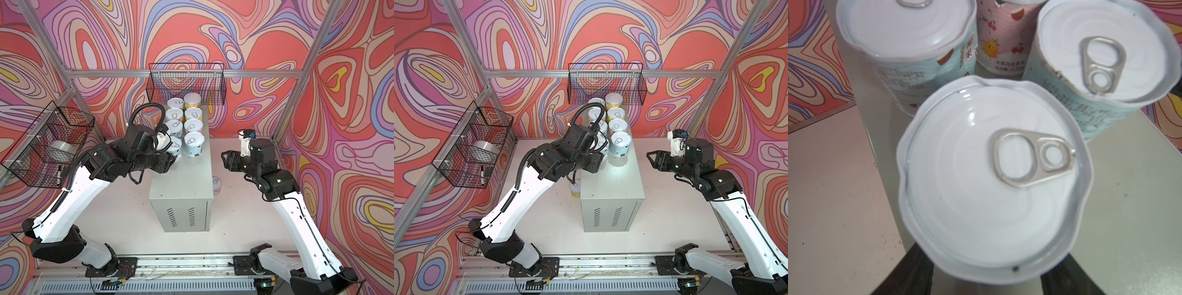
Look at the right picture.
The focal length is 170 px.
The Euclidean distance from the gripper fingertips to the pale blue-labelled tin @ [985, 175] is 5 cm.
